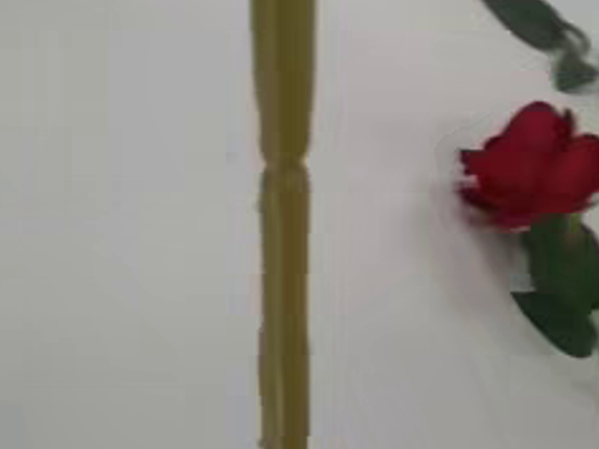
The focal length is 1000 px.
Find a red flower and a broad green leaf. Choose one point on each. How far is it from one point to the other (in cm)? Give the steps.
Red flower: pixel (541, 161), depth ≈ 53.6 cm
Broad green leaf: pixel (534, 21), depth ≈ 76.5 cm
Gap across the image ≈ 12.5 cm
Depth gap = 76.5 - 53.6 = 22.9 cm
Distance = √(gap across the image² + depth gap²) = √(12.5² + 22.9²) = 26.1 cm
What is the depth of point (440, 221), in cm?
56.4
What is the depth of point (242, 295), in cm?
45.6
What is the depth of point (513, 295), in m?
0.556
